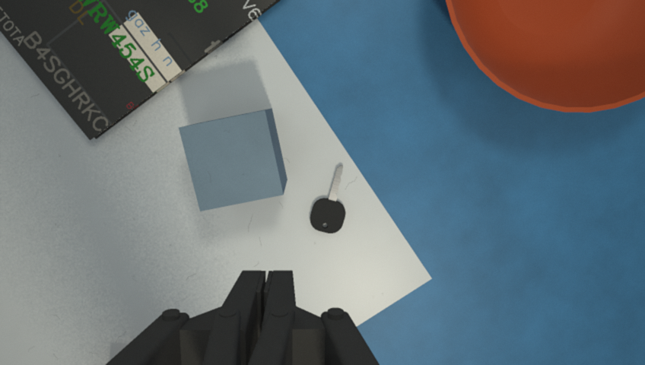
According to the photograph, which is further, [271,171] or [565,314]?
[565,314]

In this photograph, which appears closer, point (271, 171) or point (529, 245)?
point (271, 171)

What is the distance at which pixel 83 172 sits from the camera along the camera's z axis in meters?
0.320

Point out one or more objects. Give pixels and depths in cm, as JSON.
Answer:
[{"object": "key", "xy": [329, 209], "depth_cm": 32.7}, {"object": "cube", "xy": [234, 159], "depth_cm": 26.9}]

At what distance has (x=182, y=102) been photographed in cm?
31.3

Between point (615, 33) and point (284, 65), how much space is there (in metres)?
0.225

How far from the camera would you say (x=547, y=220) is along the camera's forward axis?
0.338 m

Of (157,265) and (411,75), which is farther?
(157,265)

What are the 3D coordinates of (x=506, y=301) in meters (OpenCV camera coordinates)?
(0.144, 0.093, 0.349)

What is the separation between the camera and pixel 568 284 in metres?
0.348

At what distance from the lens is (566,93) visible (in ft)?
0.936

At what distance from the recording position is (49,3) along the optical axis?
0.948ft

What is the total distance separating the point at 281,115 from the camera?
317 millimetres

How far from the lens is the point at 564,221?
13.32 inches

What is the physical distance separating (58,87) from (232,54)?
118 mm

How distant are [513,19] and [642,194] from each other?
0.545ft

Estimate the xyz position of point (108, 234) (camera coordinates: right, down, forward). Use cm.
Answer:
(-15.8, 3.8, 32.9)

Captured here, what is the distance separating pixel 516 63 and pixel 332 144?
13.6 centimetres
